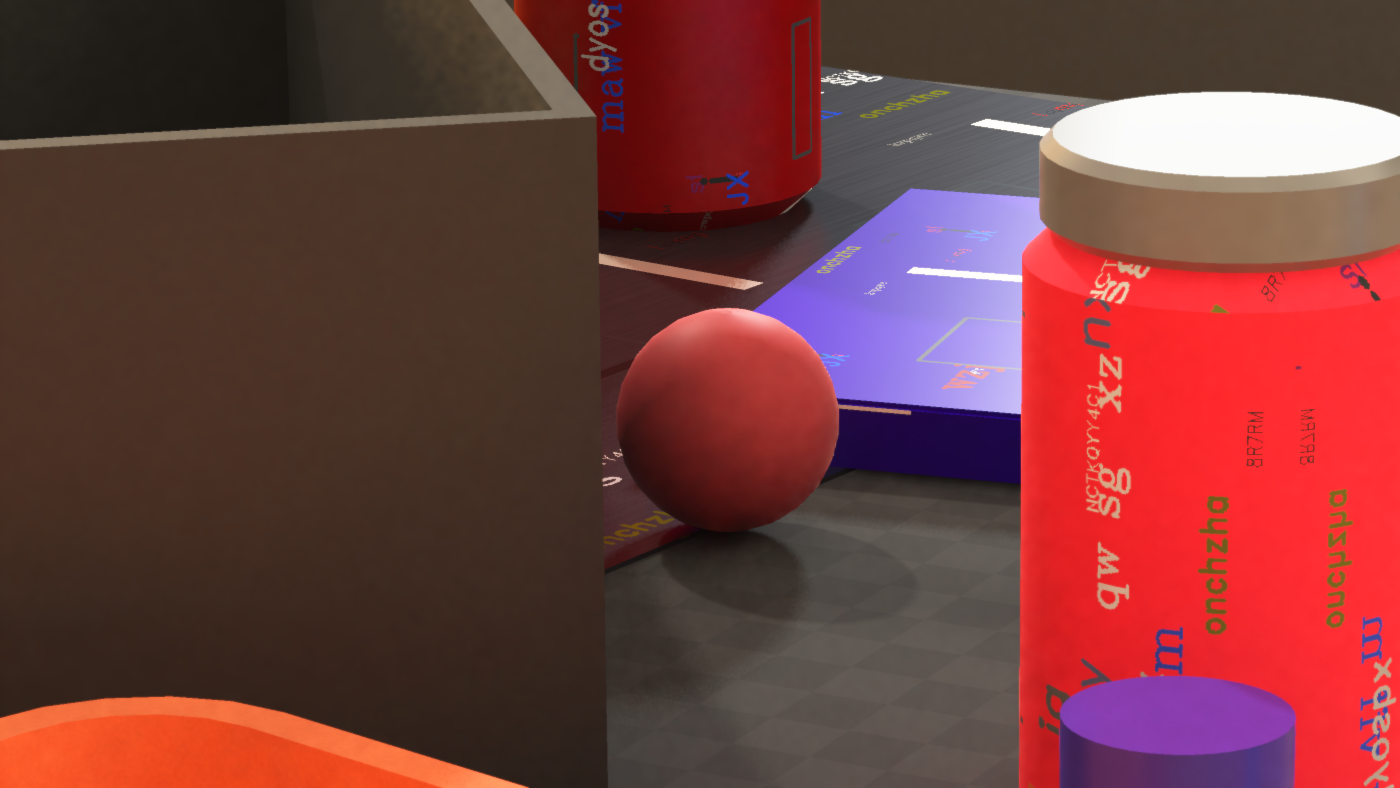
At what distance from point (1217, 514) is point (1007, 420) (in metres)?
0.242

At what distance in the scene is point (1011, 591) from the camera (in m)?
0.988

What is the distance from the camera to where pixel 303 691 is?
85.0 centimetres

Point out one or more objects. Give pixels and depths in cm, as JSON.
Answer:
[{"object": "ball", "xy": [727, 420], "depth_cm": 99.7}]

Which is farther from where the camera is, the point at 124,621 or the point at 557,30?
the point at 557,30

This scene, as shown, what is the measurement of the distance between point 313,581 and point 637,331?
1.060 ft

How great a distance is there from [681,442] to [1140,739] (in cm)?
25.8

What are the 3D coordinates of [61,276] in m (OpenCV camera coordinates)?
(-0.099, -0.018, 0.824)

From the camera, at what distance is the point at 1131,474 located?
809 mm

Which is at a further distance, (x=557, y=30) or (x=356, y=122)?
(x=557, y=30)

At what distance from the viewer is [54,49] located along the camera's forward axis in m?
1.194

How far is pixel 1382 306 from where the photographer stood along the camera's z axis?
80.4cm

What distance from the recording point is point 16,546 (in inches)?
32.84

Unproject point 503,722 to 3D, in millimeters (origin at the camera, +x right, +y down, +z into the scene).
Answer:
(-32, 53, 858)

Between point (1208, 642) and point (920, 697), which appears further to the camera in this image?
point (920, 697)

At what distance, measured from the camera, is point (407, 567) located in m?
0.848

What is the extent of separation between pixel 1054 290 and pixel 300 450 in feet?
0.402

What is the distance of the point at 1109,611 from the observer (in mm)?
818
